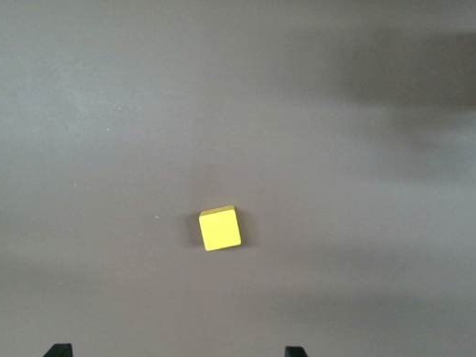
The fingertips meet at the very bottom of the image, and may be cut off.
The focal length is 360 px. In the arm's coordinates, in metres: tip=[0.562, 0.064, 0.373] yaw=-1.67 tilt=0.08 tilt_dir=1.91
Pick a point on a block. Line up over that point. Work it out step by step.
Block: at (219, 231)
Where the gripper would land: (212, 233)
Gap right in the picture ≈ 0.010 m
Gap up in the picture ≈ 0.003 m
Picture right, in the arm's axes = (cos(yaw), sin(yaw)) = (cos(-1.67), sin(-1.67)) = (-0.099, -0.995)
Picture up, in the arm's axes = (-sin(yaw), cos(yaw)) = (0.995, -0.099)
Move = gap right · picture right + gap up · picture up = 0.010 · (-0.099, -0.995) + 0.003 · (0.995, -0.099) = (0.002, -0.010) m
Target = tip + move = (0.562, 0.064) + (0.002, -0.010) = (0.564, 0.054) m
Distance to move = √(0.002² + (-0.010)²) = 0.010 m
Lined up to begin with (within 0.02 m)? 0.010 < 0.02, so yes
